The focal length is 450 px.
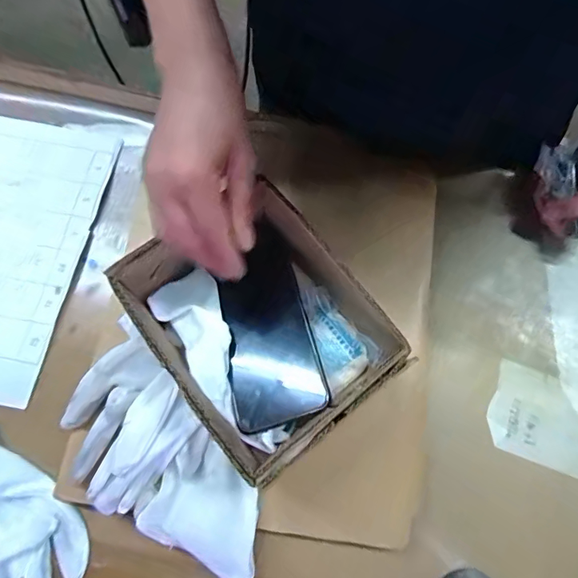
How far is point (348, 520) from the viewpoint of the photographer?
1.310 feet

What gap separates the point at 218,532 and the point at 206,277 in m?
0.210

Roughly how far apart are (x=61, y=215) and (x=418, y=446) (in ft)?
1.431

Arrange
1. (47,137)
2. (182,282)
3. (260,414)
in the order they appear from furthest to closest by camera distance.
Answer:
(47,137), (182,282), (260,414)

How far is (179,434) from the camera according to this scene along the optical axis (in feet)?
1.275

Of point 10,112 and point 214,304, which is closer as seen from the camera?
point 214,304

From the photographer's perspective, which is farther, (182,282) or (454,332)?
(454,332)

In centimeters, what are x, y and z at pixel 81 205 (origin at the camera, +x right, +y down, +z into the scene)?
(-22.1, -9.0, 49.6)

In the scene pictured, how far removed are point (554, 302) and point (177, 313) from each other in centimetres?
37.6

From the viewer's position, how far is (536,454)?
1.357 ft

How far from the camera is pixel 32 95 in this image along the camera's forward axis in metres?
0.549

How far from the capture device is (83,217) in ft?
1.620

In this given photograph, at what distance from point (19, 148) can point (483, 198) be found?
52.8 cm

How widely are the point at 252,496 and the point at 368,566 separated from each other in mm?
128

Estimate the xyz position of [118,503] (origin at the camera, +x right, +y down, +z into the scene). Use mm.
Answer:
(-137, 174, 382)

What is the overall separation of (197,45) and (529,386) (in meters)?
0.418

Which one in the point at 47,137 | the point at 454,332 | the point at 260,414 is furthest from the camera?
the point at 47,137

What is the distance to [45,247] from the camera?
48.7cm

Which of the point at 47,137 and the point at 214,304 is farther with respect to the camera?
the point at 47,137

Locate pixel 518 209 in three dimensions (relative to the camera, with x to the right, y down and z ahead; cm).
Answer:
(25.3, -8.8, 47.6)

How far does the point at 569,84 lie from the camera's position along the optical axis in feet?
1.425

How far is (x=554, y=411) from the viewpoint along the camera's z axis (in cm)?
42.3

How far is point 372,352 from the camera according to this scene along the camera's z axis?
400 millimetres
